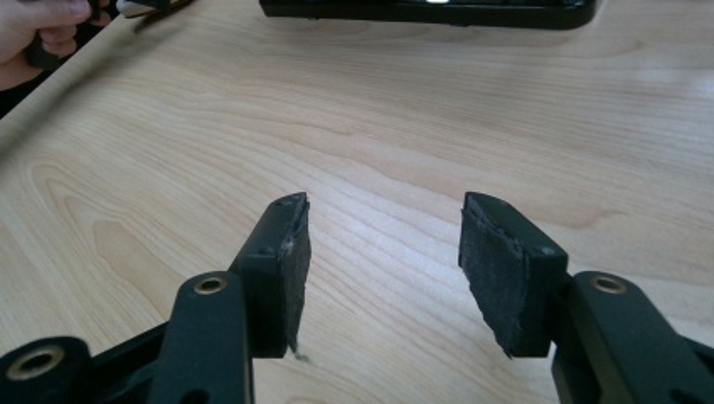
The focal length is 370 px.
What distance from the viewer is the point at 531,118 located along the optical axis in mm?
177

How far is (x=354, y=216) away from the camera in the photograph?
0.184 metres

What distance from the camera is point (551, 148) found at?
6.51 inches

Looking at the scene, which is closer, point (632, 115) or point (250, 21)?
point (632, 115)

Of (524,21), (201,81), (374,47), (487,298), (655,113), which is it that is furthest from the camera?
(201,81)

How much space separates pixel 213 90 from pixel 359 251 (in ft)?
0.687

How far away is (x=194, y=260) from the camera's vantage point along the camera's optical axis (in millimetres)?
207

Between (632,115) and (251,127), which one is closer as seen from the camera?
(632,115)

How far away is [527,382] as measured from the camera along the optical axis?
12.3cm

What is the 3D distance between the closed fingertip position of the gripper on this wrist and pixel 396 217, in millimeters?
63

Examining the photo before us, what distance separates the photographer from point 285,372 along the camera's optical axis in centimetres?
15.5

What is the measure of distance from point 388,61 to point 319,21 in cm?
9.6

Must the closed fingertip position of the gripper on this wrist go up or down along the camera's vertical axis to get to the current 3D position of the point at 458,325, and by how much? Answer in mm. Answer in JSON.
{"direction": "down", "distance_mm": 39}

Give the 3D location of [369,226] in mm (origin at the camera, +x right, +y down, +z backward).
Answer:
(7, 11, -178)

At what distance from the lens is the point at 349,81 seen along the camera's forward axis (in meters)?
0.242

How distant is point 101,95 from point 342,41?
0.272m

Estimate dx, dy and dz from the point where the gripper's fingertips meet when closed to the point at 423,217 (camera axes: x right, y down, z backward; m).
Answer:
(0.023, -0.001, -0.058)

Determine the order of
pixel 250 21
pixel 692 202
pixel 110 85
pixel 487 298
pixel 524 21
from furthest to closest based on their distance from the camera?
pixel 110 85, pixel 250 21, pixel 524 21, pixel 692 202, pixel 487 298

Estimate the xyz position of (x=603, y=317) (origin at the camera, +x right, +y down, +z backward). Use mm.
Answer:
(41, 19, -59)

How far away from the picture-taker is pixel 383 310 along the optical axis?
0.505 ft

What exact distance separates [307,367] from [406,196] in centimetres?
9.0

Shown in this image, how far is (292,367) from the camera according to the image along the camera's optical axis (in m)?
0.155

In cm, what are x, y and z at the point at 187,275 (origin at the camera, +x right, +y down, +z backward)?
(-9.3, 4.0, -20.2)

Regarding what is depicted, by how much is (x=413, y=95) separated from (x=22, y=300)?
28.7 centimetres

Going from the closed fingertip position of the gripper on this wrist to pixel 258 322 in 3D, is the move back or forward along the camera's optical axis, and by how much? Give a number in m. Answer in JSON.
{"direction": "back", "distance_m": 0.038}

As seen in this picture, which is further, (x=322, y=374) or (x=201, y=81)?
(x=201, y=81)
